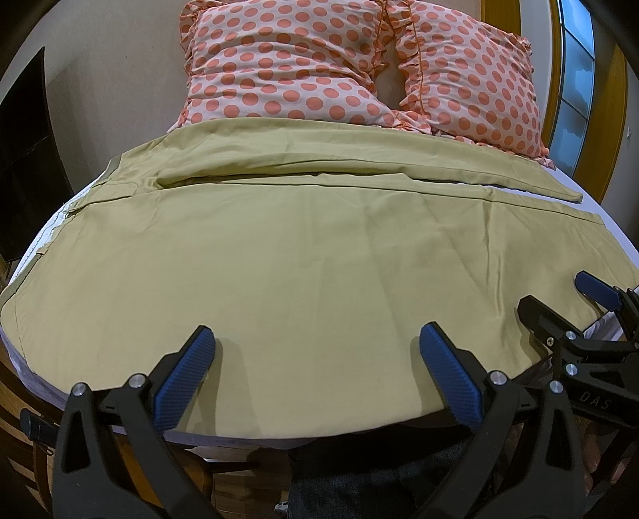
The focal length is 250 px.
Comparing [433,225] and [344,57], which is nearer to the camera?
[433,225]

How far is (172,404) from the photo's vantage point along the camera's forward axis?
6.3 centimetres

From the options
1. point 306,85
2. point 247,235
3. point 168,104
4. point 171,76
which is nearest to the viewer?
point 247,235

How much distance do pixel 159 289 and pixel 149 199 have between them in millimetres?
139

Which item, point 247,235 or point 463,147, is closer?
point 247,235

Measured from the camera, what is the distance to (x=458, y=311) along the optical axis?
0.399 feet

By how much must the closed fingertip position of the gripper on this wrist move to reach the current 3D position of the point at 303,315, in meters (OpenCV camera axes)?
(-0.008, -0.007, -0.006)

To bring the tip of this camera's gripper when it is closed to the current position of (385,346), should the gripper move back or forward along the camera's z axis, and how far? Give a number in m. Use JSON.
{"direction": "back", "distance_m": 0.020}

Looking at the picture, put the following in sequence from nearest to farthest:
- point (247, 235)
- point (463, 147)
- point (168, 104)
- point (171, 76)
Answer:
1. point (247, 235)
2. point (463, 147)
3. point (171, 76)
4. point (168, 104)

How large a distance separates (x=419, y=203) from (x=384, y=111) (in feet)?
1.016

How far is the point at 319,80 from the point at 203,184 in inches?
12.78

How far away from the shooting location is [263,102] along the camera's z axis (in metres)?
0.355

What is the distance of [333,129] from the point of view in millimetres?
350

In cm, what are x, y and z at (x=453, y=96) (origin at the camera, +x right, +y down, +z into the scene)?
(27.3, -33.4, 35.8)

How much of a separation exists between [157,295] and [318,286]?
4.03 inches

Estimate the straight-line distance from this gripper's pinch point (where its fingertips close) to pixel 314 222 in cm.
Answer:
8.0

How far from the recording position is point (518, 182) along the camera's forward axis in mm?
258

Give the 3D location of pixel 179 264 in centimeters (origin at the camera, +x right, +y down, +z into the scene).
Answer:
(-9.5, 0.2, 15.0)

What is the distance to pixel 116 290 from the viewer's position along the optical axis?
0.428ft

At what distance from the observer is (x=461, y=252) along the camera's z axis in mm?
156

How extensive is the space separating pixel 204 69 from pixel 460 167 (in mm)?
504

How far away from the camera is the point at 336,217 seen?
0.603 feet

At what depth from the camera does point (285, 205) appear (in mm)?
198

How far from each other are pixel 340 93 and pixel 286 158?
0.834 ft

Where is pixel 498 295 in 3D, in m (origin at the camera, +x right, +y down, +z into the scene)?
(0.116, 0.022, 0.127)

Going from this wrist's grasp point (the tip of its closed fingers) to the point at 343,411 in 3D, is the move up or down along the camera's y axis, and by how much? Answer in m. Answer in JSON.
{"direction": "down", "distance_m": 0.028}

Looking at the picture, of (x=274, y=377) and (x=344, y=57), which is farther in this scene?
(x=344, y=57)
